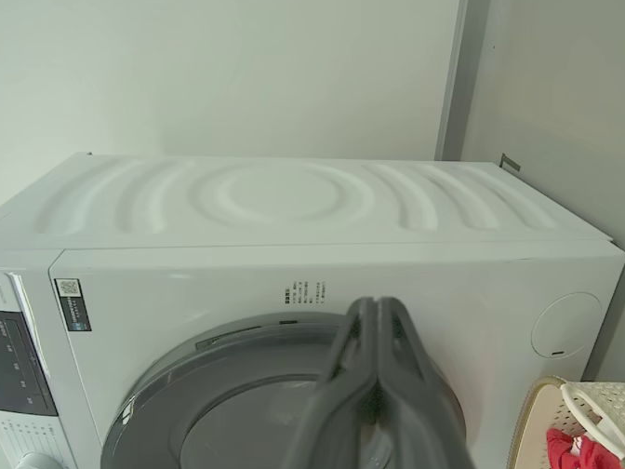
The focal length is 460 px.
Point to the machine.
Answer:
[324, 206]

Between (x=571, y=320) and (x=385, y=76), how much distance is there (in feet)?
2.338

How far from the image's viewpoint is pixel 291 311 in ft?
1.622

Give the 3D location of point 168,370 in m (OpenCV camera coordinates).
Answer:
(-0.160, 0.151, 0.498)

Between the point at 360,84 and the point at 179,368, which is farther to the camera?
the point at 360,84

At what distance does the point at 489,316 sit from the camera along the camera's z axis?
51.6 centimetres

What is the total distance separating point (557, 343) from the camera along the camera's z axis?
561mm

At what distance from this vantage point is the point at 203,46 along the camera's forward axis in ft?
3.388

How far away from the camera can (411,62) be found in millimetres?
1056

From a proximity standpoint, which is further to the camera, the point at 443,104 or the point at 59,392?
the point at 443,104

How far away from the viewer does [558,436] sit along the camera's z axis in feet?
1.690

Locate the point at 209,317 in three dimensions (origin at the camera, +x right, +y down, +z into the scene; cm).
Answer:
(-11.6, 9.3, 50.8)

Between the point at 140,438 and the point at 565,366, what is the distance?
1.845 ft

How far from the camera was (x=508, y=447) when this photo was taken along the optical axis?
2.021ft

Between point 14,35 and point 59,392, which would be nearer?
point 59,392

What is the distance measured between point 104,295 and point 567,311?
21.42 inches

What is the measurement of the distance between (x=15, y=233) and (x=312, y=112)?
68.7 centimetres

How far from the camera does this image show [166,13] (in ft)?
3.229
